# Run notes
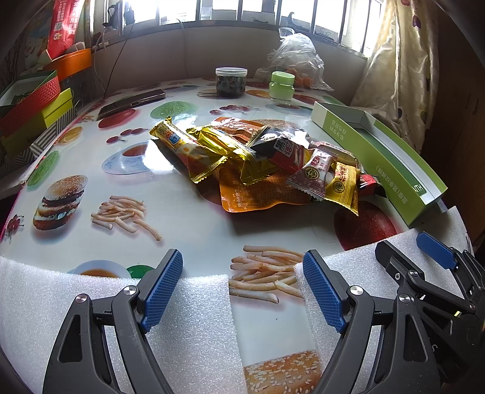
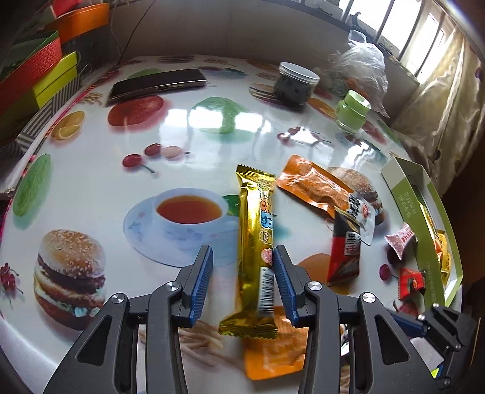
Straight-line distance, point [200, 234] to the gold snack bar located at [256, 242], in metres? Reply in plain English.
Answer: Straight-line distance, point [200, 234] to the gold snack bar located at [256, 242]: 0.046 metres.
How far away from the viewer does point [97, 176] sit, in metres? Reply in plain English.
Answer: The distance between the lens and point [97, 176] is 0.140 metres.
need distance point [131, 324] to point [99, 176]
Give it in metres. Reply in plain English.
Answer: The Euclidean distance from point [131, 324] to point [99, 176] measures 0.142 metres.
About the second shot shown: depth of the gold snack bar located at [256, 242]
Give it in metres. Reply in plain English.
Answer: The camera sees the gold snack bar located at [256, 242] at a depth of 0.112 metres.
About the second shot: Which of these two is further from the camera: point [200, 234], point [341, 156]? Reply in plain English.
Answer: Comparing point [341, 156] and point [200, 234], the more distant object is point [341, 156].
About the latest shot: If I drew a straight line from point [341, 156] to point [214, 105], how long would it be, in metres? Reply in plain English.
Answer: The actual distance between point [341, 156] and point [214, 105] is close to 0.188 metres.
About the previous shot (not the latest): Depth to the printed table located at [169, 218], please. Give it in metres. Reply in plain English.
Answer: Judging by eye, the printed table located at [169, 218] is 0.141 metres from the camera.
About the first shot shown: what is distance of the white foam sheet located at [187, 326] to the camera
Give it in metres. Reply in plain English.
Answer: Relative to the camera, the white foam sheet located at [187, 326] sits at a depth of 0.088 metres.
